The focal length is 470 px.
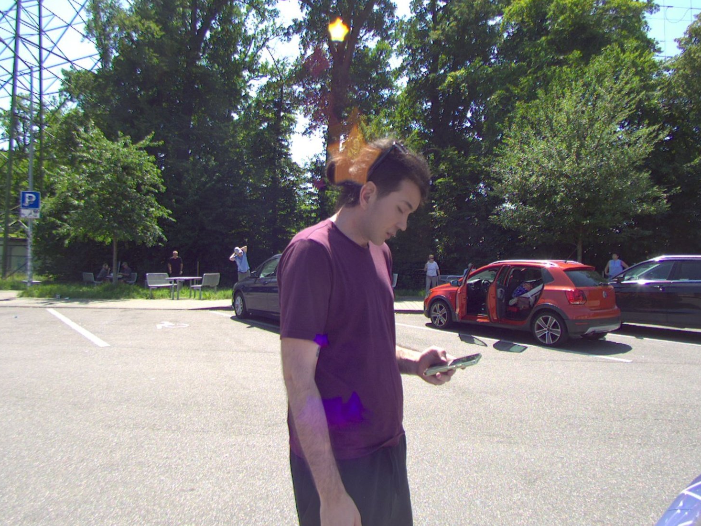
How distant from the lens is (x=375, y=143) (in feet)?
4.51

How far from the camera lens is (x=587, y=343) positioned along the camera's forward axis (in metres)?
8.75

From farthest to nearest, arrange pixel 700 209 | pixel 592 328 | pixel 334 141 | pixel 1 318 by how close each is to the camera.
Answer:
pixel 700 209
pixel 1 318
pixel 592 328
pixel 334 141

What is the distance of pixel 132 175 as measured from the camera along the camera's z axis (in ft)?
59.2

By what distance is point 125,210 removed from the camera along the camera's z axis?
17.5 m

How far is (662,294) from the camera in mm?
9775

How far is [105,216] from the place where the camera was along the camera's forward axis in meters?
16.9

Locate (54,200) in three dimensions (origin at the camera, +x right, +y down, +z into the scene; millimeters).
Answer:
(-18422, -3758, 28164)

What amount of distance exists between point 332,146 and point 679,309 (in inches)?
408

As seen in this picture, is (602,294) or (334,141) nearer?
(334,141)

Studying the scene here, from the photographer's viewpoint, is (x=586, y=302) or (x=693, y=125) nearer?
(x=586, y=302)

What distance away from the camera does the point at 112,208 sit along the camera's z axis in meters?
17.3

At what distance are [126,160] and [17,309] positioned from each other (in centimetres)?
689

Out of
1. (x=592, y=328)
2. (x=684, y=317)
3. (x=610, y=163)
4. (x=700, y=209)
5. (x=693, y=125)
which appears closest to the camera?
(x=592, y=328)

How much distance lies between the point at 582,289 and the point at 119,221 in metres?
15.6

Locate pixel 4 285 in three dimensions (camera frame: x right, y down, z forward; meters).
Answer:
(-14.70, 0.91, 19.09)

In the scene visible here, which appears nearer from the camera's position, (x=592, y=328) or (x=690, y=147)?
(x=592, y=328)

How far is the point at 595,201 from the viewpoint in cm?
1699

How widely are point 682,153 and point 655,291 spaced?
1509 centimetres

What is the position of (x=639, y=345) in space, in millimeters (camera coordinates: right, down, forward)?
(4952, 1365, 8600)

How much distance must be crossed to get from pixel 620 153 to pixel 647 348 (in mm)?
10117

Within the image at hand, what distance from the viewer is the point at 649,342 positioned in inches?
353

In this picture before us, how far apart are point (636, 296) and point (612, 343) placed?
191 cm
